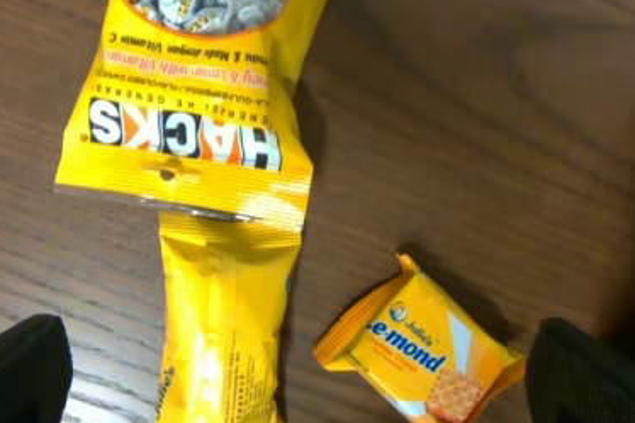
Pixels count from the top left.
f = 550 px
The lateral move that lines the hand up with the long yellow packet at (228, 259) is 2.7 cm to the left.
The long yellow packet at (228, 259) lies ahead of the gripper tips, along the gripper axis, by 11.7 cm.
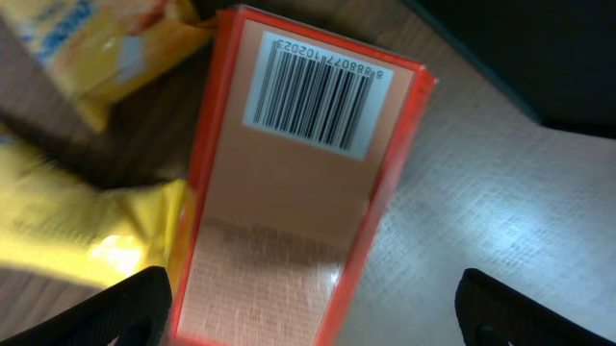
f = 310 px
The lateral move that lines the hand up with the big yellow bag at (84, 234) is 9.0 cm to the left.
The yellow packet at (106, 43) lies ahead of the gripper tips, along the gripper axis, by 5.1 cm.
